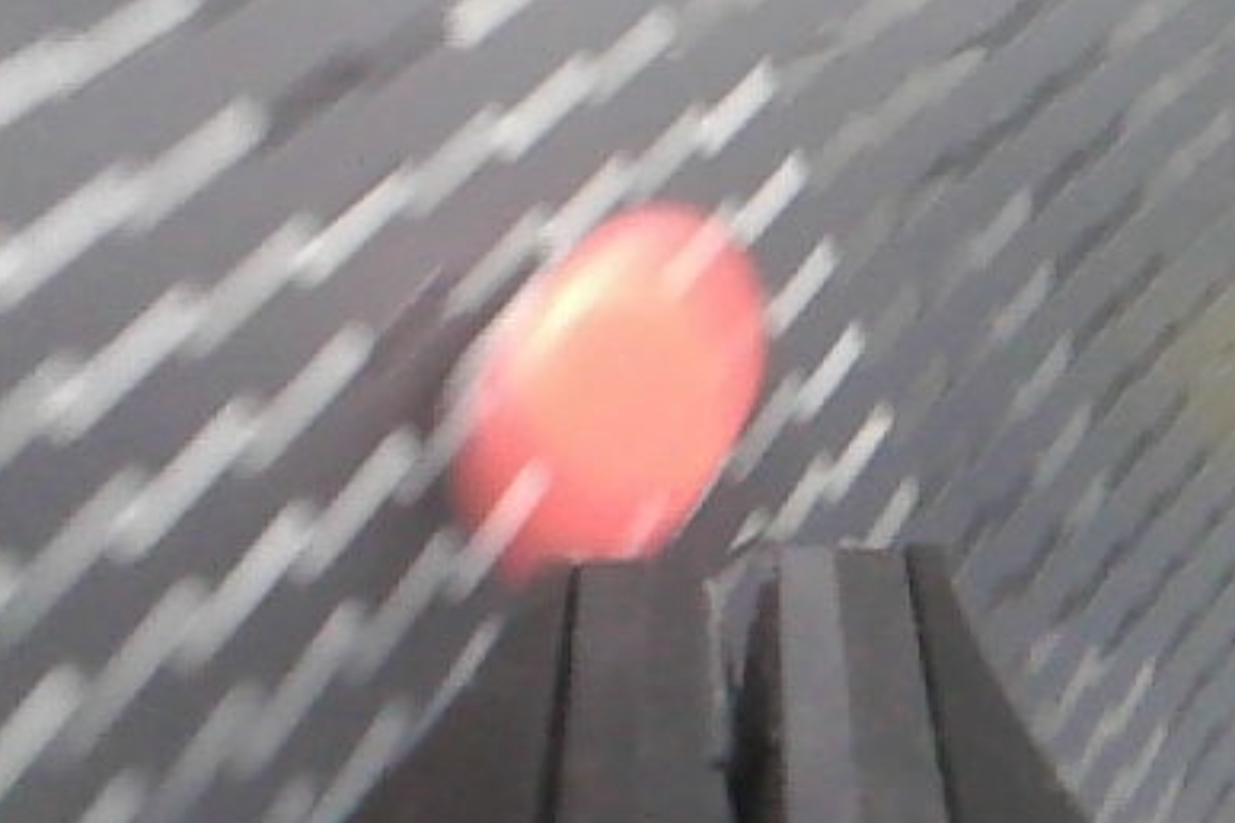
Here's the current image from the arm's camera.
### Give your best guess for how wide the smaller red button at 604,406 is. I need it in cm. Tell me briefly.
I'd put it at 3.7 cm.

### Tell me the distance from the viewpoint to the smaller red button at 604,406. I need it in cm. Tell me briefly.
Depth: 20.7 cm.

